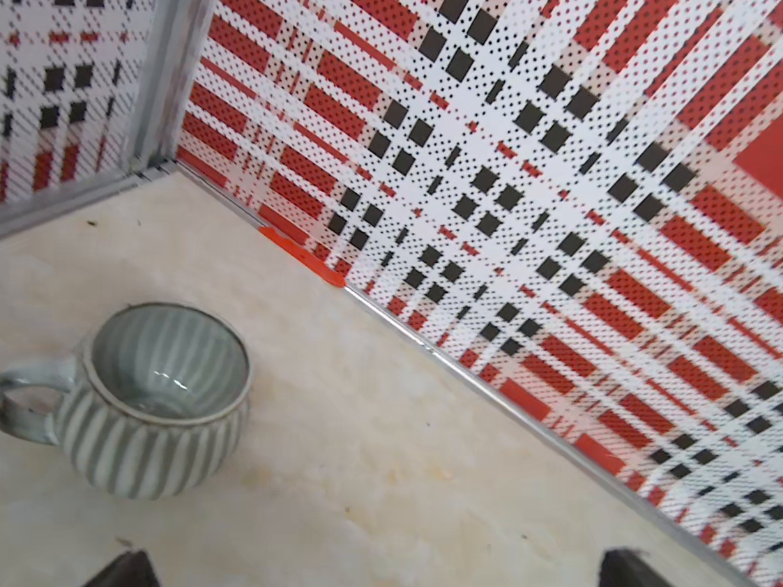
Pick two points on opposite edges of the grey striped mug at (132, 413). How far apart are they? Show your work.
Real span ≈ 9.0 cm
Opposite edges: (92, 335), (174, 494)
Apparent span = √((174 - 92)² + (494 - 335)²) = 179 px
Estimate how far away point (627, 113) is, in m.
0.417
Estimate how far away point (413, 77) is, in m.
0.454
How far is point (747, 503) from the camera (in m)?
0.568
